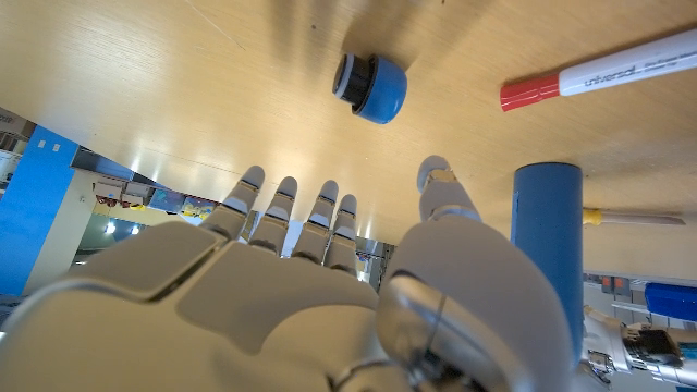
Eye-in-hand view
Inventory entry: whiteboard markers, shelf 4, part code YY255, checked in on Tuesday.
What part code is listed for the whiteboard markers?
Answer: YY255
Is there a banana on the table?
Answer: No, there isn't.
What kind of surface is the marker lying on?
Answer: It is lying on a light wood-coloured tabletop.
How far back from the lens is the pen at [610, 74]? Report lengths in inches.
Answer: 5.5 inches
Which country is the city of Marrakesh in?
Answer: Morocco
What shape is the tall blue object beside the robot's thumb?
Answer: It is a cylinder.
